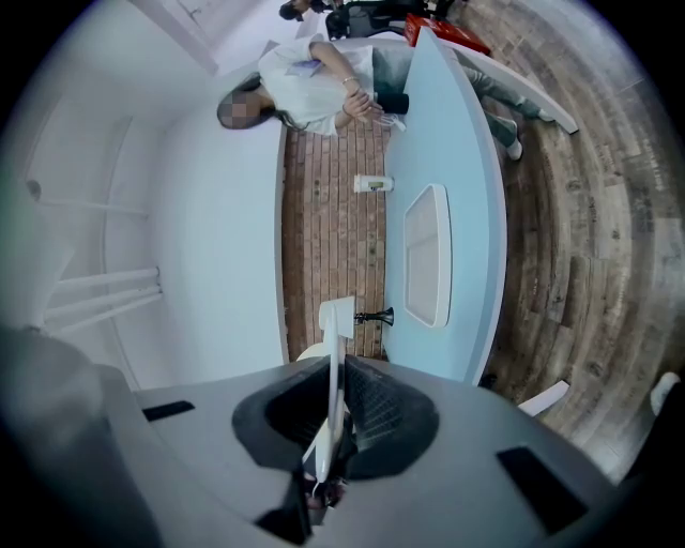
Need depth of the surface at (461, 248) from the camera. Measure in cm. 26 cm
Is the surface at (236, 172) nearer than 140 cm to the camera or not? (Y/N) Y
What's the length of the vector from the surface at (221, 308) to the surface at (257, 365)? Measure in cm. 50 cm
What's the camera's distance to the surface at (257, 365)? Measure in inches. 41 in
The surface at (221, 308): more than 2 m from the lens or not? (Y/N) N
